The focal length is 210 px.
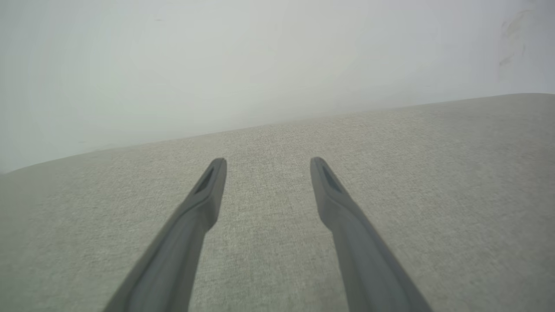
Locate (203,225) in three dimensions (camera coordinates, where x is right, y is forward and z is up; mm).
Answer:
(-27, 77, -28)

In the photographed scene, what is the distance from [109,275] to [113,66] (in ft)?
1.47

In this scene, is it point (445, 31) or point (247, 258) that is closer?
point (247, 258)

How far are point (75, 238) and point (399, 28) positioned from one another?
63.9cm

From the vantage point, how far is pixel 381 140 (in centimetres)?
26.5

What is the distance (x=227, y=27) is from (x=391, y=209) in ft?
1.41

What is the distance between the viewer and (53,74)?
41.7 cm

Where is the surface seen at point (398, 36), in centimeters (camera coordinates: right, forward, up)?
(27.6, 47.4, 25.8)

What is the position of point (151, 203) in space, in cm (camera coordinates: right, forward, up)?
(-12.1, 20.0, -5.3)

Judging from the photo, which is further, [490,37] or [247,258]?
[490,37]

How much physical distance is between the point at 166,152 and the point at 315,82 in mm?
364

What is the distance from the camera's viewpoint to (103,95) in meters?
0.45

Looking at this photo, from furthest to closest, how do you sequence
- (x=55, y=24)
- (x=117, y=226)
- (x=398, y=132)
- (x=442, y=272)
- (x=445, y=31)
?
(x=445, y=31)
(x=55, y=24)
(x=398, y=132)
(x=117, y=226)
(x=442, y=272)

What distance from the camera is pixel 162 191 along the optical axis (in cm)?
21.5

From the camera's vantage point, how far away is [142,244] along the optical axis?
6.34 inches

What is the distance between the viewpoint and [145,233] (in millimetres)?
170

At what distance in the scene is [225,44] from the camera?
0.44 metres

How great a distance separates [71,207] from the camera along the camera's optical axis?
0.20m

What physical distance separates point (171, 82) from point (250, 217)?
407mm

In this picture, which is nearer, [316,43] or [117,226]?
[117,226]

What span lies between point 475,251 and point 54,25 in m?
0.68

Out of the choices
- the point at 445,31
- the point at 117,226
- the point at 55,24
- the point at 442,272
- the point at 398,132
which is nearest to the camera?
the point at 442,272

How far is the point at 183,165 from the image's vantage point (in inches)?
10.05
